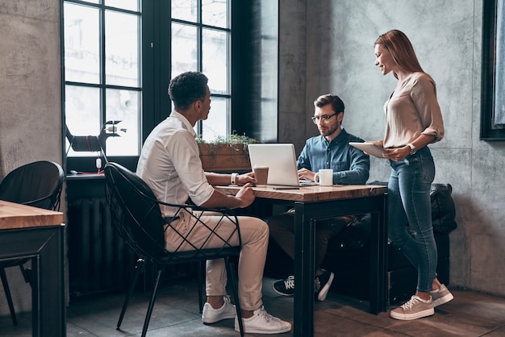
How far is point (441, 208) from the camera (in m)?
3.713
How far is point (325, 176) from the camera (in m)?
3.123
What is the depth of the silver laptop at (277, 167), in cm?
306.6
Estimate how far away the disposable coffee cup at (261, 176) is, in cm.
305.3
